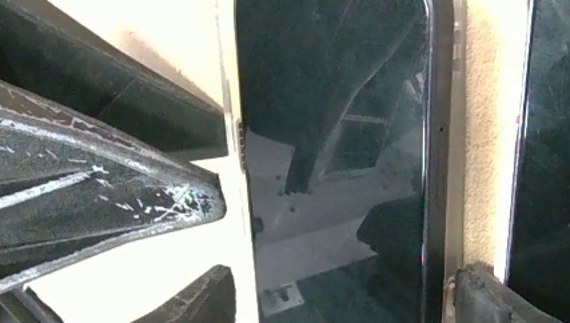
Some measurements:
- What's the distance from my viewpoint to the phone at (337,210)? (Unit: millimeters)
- 151 millimeters
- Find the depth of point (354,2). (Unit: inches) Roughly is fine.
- 5 inches
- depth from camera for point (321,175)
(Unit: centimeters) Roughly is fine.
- 15 centimeters
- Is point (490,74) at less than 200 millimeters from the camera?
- yes
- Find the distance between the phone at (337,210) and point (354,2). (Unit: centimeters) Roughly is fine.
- 5 centimeters
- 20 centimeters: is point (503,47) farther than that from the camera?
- no
